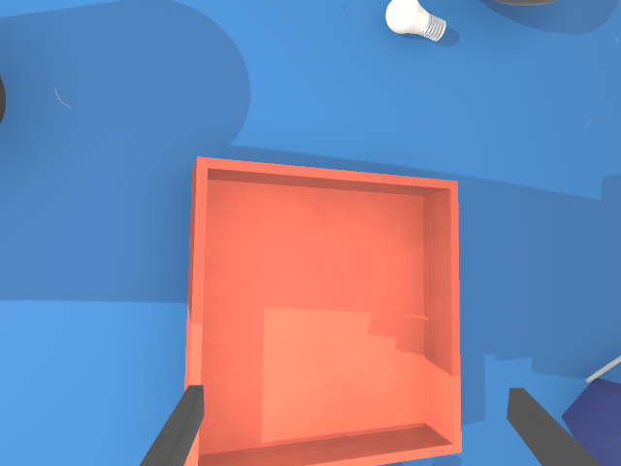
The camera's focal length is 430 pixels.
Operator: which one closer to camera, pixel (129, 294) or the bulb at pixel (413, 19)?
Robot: pixel (129, 294)
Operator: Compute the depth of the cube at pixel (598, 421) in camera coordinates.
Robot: about 29.4 centimeters
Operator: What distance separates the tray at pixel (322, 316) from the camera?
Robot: about 25.8 centimeters
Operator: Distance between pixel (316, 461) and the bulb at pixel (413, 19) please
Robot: about 26.6 centimeters
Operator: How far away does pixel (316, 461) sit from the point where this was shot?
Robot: about 22.4 centimeters
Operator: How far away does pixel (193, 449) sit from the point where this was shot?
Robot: about 20.2 centimeters
